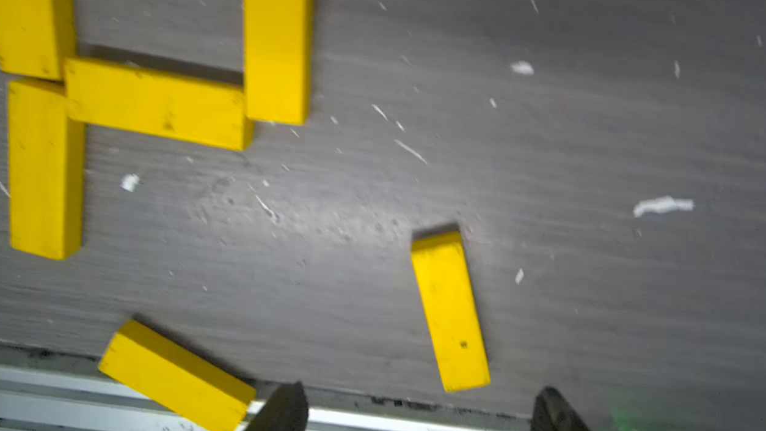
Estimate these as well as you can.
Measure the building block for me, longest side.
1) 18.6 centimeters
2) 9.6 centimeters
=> 2) 9.6 centimeters
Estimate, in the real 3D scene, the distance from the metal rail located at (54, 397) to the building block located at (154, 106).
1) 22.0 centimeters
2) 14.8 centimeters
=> 1) 22.0 centimeters
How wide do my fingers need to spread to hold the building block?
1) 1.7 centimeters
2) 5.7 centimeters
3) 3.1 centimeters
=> 3) 3.1 centimeters
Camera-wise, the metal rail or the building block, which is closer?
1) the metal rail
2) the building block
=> 2) the building block
